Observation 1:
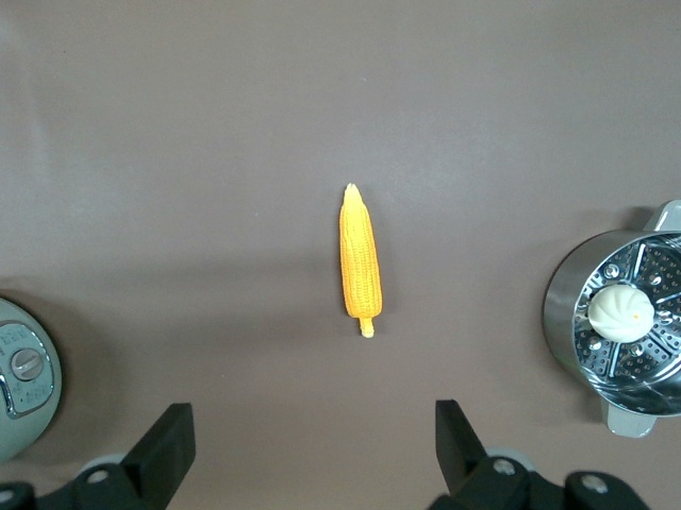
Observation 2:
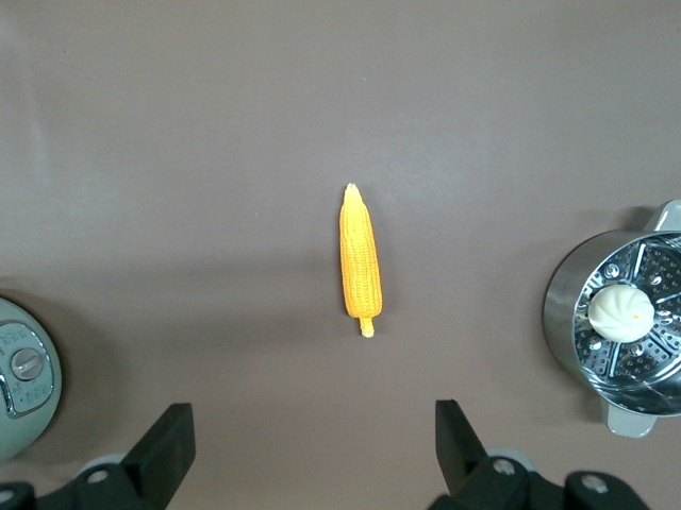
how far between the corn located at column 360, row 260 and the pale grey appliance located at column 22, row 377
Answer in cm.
44.7 cm

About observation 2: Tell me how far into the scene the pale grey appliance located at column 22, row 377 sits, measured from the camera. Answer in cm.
50.5 cm

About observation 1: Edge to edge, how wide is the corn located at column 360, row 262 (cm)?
5.2 cm

